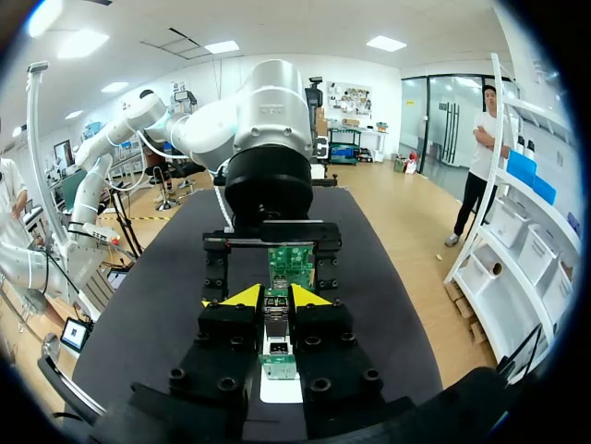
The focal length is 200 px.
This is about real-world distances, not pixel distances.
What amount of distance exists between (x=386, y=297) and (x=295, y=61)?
4.32 meters

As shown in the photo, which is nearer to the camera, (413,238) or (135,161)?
(413,238)

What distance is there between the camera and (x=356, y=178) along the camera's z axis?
3.00m

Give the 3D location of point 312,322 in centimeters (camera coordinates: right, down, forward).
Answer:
(1.2, 4.5, 7.2)

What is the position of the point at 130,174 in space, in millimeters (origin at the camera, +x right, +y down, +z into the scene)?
(-3705, -1002, 3592)

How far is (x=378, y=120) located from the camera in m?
3.71

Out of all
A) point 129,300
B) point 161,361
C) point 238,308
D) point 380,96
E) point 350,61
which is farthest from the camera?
point 380,96

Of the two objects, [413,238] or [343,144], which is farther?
[343,144]

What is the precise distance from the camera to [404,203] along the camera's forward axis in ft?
7.47

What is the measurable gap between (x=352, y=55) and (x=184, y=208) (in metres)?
4.42

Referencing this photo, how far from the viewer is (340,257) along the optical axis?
45.3 centimetres

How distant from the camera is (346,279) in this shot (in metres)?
0.39

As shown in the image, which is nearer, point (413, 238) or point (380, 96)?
point (413, 238)

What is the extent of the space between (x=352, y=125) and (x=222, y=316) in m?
4.45

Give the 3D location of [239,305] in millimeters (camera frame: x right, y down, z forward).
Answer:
(-21, 44, 86)

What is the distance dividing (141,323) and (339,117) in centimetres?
440.7

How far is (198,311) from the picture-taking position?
0.32 metres

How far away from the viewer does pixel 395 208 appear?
7.071 feet

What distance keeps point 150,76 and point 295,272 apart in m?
5.36

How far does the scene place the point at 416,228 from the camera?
1.77 metres

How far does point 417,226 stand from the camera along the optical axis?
1810mm

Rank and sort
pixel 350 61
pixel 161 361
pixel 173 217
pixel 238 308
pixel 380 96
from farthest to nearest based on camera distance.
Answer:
pixel 380 96
pixel 350 61
pixel 173 217
pixel 161 361
pixel 238 308

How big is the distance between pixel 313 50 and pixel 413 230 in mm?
3763
